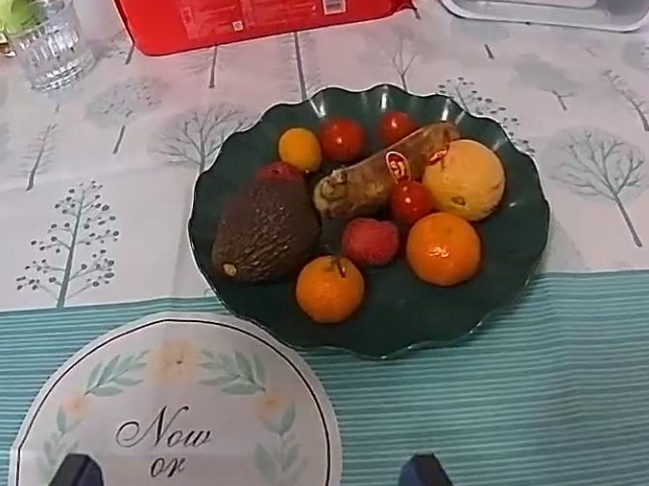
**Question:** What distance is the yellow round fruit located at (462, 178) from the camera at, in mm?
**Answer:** 343 mm

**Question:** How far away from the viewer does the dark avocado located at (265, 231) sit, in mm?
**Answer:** 340 mm

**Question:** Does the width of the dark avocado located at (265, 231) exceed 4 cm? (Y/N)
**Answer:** Y

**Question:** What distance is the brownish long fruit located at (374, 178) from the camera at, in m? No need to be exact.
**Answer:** 0.35 m

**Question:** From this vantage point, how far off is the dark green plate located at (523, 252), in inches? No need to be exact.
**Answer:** 13 in

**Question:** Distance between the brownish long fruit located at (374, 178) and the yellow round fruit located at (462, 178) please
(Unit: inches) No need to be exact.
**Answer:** 2 in

